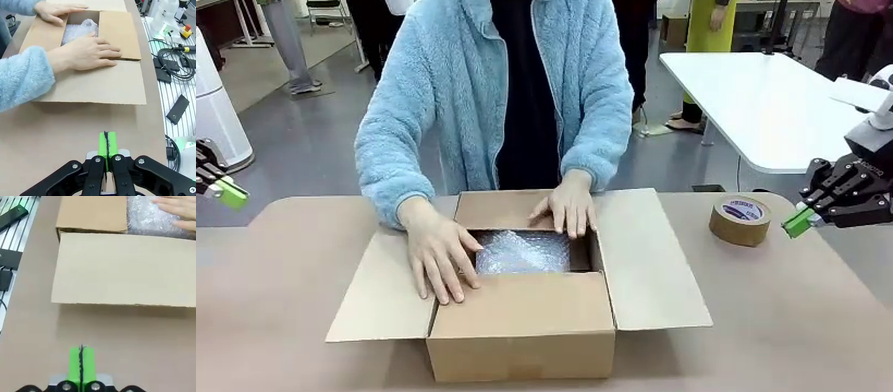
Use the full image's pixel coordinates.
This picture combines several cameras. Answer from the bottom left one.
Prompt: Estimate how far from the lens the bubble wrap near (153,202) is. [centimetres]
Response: 40.4 cm

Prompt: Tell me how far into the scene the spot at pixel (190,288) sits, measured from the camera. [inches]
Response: 12.1 in

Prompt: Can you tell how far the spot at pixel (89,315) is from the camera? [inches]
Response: 15.8 in

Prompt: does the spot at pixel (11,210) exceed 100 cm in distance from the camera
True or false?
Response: false

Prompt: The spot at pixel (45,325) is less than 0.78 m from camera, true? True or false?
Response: true

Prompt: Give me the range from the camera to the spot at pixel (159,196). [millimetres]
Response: 397 mm

